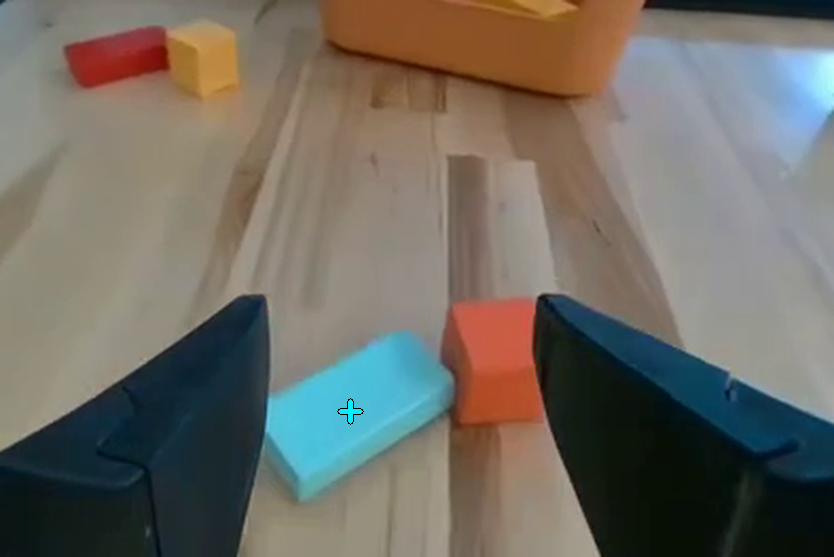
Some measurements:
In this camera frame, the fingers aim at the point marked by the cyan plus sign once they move down.
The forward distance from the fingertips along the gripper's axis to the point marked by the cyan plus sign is 80 millimeters.
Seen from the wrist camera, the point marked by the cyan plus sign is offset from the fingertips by 9 millimeters left.
